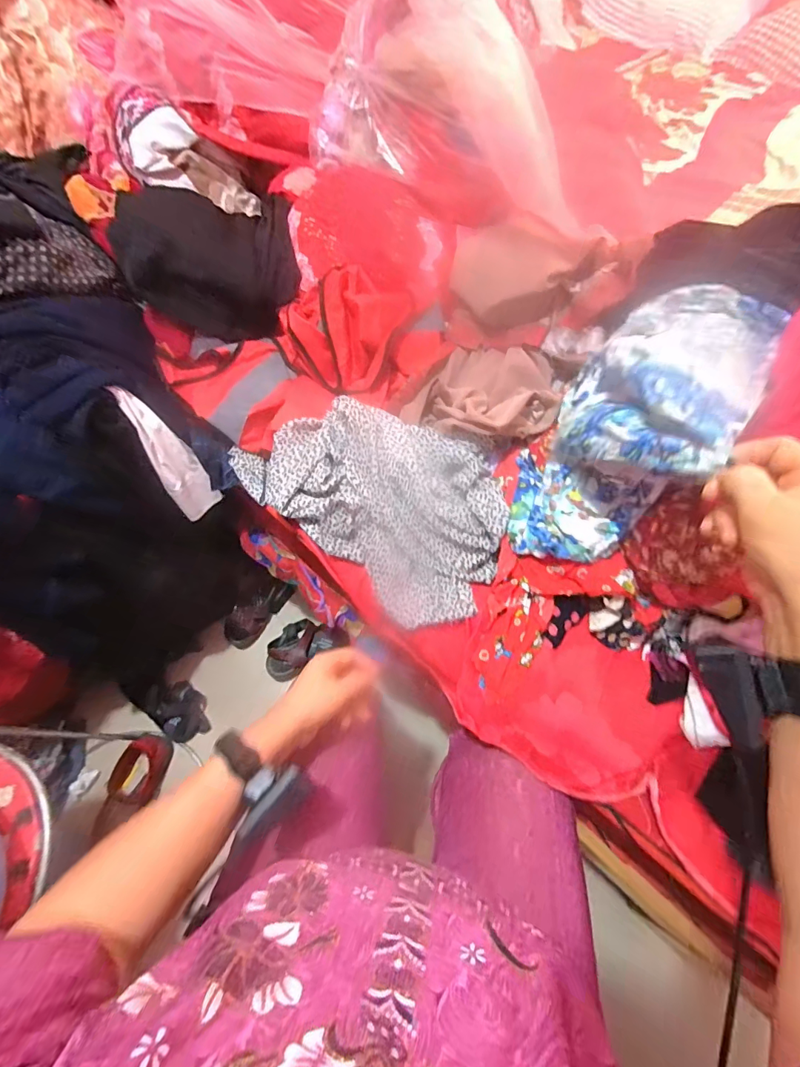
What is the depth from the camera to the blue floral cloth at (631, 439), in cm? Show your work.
Edges: (739, 291), (554, 559)
True span parallel to the image plane ~ 35.9 cm
Span in pixels = sqrt((739 - 554)**2 + (559 - 291)**2) = 326 px
Focal length ~ 440 px
Depth = focal length * true span / span in pixels = 440 * 35.9 / 326 = 48.5 cm
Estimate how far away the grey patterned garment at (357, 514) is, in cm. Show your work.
Edges: (273, 436), (475, 613)
True span parallel to the image plane ~ 36.3 cm
Span in pixels = sqrt((475 - 273)**2 + (613 - 436)**2) = 269 px
Depth = focal length * true span / span in pixels = 440 * 36.3 / 269 = 59.4 cm
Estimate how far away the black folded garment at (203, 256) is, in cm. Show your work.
Edges: (117, 264), (298, 264)
True span parallel to the image plane ~ 26.6 cm
Span in pixels = 298 - 117 = 181 px
Depth = focal length * true span / span in pixels = 440 * 26.6 / 181 = 64.7 cm
